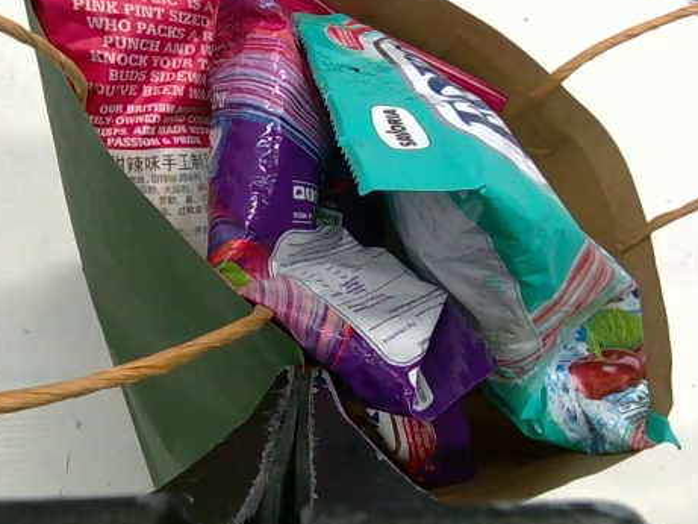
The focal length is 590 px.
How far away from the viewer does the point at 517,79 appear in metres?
0.234

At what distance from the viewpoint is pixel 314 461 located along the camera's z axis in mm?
89

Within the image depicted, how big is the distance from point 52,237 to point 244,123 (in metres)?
0.294

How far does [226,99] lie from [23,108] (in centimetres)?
33.6

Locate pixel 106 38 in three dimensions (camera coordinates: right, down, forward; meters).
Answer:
(-0.068, -0.062, 0.164)

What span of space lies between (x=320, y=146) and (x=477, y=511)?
0.136m

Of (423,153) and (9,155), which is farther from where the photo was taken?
(9,155)

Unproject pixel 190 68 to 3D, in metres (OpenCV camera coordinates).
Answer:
(-0.048, -0.058, 0.178)

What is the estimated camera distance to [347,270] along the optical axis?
15.1 centimetres

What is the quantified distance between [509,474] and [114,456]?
0.261m

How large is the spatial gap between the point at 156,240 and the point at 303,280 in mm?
40

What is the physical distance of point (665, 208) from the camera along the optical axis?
639 mm

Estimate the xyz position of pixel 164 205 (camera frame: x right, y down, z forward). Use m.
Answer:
(-0.053, -0.016, 0.170)

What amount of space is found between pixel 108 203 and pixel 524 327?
0.115m

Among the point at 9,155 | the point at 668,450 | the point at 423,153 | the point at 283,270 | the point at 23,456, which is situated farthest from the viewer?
the point at 668,450

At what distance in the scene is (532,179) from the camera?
0.421ft

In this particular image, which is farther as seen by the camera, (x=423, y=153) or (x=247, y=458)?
(x=423, y=153)

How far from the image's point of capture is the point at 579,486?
463 millimetres

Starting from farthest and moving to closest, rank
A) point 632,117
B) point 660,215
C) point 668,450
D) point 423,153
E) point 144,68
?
point 632,117, point 660,215, point 668,450, point 144,68, point 423,153

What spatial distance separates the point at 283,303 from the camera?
142 mm

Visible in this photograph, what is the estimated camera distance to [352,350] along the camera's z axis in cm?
13.5

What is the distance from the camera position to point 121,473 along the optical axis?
351 millimetres
